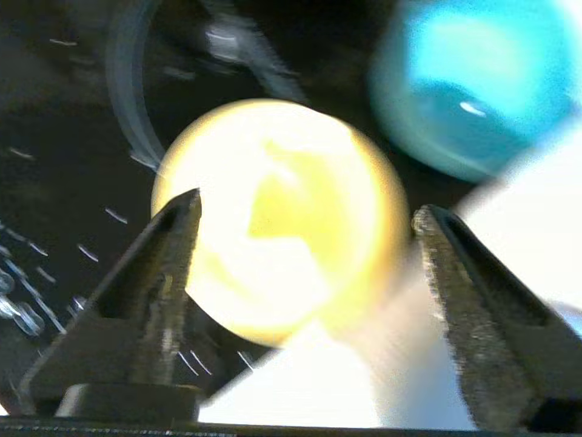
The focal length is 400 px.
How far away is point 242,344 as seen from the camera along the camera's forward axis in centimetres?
26.4

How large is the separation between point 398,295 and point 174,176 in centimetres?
17.0

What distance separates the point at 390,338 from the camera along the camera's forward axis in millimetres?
271

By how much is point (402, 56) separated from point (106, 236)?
22.8cm

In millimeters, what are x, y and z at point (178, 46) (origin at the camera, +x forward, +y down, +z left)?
(253, -112, 73)

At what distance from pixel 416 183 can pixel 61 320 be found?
0.827 feet

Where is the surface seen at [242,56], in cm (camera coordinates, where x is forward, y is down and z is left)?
(25.9, -10.7, 3.2)

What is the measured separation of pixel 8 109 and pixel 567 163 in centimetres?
39.0

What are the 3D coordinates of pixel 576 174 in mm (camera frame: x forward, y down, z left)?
(292, -32, -206)

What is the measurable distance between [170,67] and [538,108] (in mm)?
232

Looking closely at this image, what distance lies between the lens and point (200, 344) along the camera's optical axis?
0.261 m

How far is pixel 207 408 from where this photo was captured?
0.859 feet

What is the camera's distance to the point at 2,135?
247 millimetres

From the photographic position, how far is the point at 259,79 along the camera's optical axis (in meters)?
0.262

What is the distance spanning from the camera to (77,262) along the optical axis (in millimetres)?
246

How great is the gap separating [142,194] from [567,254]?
29.4cm

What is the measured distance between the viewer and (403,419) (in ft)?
0.868

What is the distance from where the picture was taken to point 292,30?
0.265m
